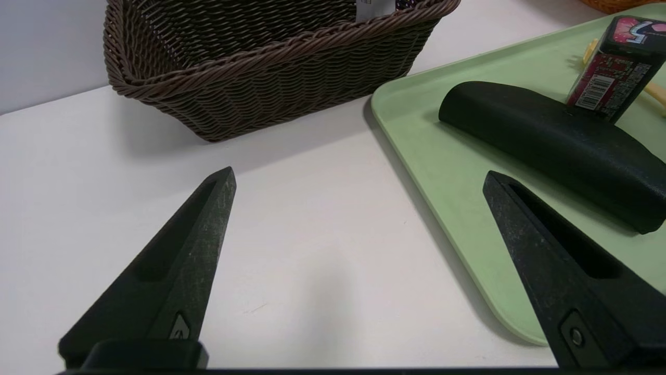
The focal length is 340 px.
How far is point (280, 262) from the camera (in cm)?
26.0
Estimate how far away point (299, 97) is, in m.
0.32
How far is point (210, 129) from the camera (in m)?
0.32
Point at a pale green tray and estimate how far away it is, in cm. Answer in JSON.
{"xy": [449, 160], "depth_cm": 29.7}
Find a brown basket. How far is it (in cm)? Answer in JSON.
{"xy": [239, 64], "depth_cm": 24.6}
